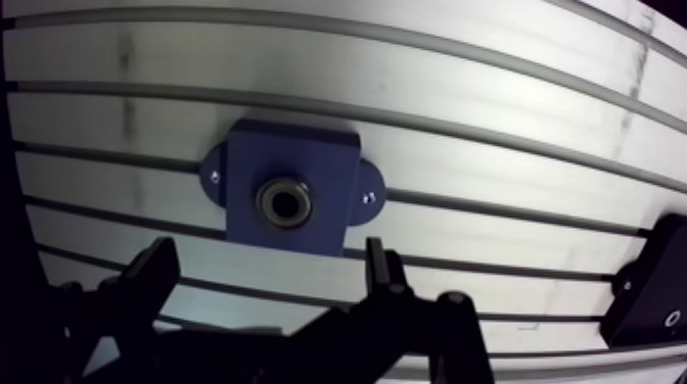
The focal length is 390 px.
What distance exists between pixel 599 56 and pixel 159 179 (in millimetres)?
311

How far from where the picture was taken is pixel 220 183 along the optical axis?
0.791 ft

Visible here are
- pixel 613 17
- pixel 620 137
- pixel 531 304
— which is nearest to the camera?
pixel 613 17

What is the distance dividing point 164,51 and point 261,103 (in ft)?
0.234

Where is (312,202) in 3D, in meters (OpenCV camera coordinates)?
(-0.015, 0.000, 0.222)

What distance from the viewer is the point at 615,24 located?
0.646 ft

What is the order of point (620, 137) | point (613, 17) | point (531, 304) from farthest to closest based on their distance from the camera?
1. point (531, 304)
2. point (620, 137)
3. point (613, 17)

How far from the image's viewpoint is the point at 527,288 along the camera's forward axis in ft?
0.958

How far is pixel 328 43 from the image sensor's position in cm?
21.0

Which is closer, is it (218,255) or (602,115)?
(602,115)

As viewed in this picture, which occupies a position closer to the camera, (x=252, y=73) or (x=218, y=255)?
(x=252, y=73)

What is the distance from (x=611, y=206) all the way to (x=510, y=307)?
120mm

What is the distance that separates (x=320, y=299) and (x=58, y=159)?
23.6 centimetres

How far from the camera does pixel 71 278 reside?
11.72 inches

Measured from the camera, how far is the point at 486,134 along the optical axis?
0.239 m

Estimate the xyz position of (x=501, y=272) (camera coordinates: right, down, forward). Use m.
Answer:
(0.127, 0.055, 0.286)

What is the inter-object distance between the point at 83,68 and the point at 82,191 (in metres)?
0.096

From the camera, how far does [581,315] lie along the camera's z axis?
1.019ft

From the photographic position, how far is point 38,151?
24.3cm

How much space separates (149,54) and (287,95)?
0.093 meters

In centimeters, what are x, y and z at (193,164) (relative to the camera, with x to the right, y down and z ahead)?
(-9.8, -2.6, 25.2)

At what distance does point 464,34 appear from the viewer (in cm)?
20.5

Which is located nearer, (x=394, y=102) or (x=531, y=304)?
(x=394, y=102)
